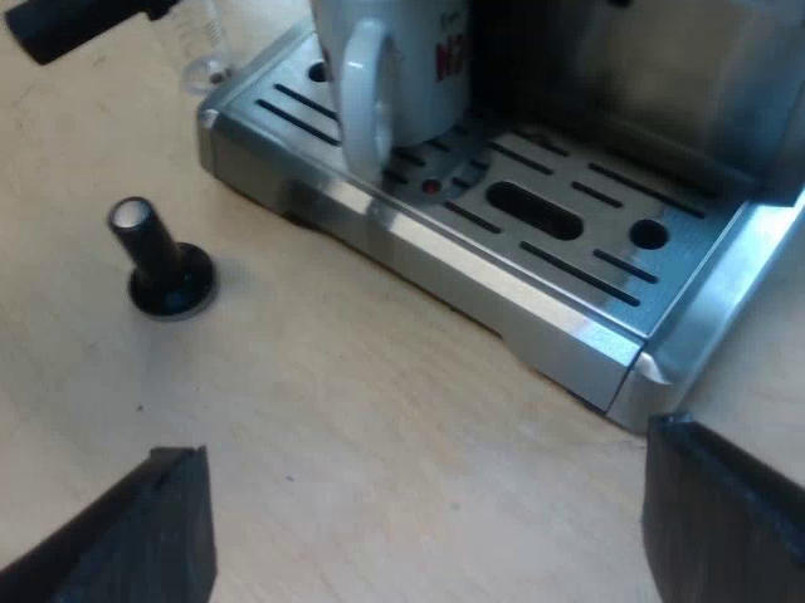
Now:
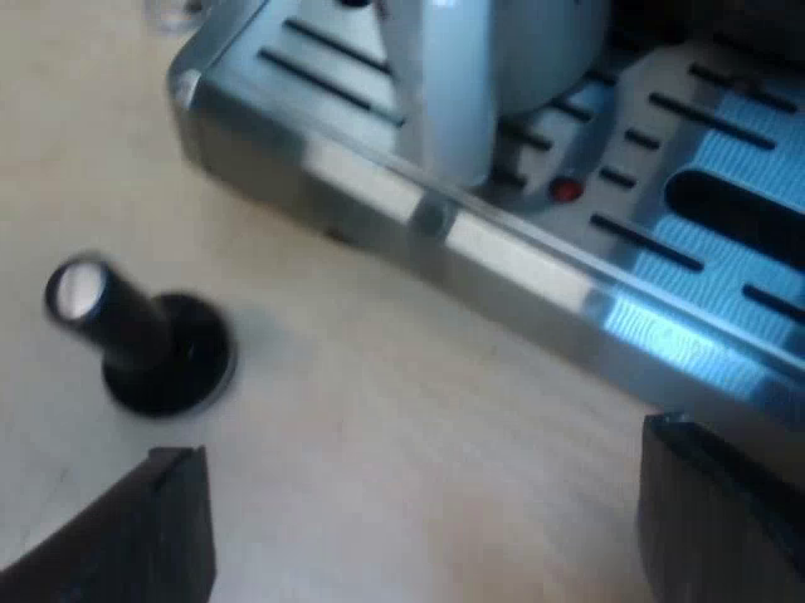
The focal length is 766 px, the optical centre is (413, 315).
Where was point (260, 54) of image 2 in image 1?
[257, 103]
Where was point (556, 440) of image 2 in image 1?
[418, 347]
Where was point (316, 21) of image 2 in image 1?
[293, 88]
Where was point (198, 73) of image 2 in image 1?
[216, 111]
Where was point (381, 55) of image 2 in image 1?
[331, 109]
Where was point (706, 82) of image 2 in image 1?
[519, 137]
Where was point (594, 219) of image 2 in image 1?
[444, 203]
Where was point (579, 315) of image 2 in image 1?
[430, 257]
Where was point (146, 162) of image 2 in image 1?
[172, 169]
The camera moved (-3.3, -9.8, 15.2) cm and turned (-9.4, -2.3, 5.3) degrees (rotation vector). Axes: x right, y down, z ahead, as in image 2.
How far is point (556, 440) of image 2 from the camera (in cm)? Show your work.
Match in image 1: (418, 347)
Lens distortion: small
Without the rotation = (418, 347) rotated by (9.4, 2.3, -5.3) degrees = (446, 219)
Parallax in y = 219 - 440 = -221 px
Pixels from centre = 219 - 315 = -96 px
Depth = (focal length * move down - pixels from centre * move ahead) / parallax = (766 * (-9.8) - (-96) * 15.2) / (-221) = (-7506.8 - (-1459.2)) / (-221) = -6047.6 / (-221) = 27.4 cm
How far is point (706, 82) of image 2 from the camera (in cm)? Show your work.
Match in image 1: (519, 137)
Lens distortion: small
Without the rotation = (519, 137) rotated by (9.4, 2.3, -5.3) degrees = (533, -15)
Parallax in x = 533 - 706 = -173 px
Pixels from centre = 533 - 413 = 120 px
Depth = (focal length * move right - pixels from centre * move ahead) / parallax = (766 * (-3.3) - 120 * 15.2) / (-173) = (-2527.8 - 1824) / (-173) = -4351.8 / (-173) = 25.2 cm
